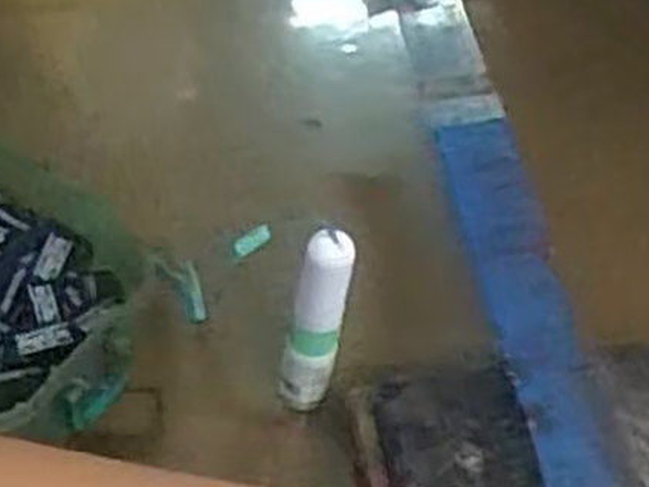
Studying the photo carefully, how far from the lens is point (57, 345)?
1.384 feet

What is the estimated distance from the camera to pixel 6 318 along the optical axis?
0.43 m

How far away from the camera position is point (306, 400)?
1.434 ft

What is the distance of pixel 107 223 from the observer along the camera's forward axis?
1.590ft

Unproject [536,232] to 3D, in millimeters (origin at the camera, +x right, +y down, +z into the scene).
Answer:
(74, -4, 425)

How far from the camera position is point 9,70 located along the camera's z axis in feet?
2.44

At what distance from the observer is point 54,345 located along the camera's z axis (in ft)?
1.38

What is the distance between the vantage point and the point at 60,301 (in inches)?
17.29

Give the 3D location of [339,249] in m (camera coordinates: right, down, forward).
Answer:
(0.005, 0.002, 0.383)

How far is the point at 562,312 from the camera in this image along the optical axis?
1.320 feet

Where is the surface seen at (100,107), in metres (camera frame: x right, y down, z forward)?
(-0.153, -0.093, 0.788)

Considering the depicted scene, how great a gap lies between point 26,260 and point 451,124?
18.0 centimetres

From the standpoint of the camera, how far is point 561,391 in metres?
0.38
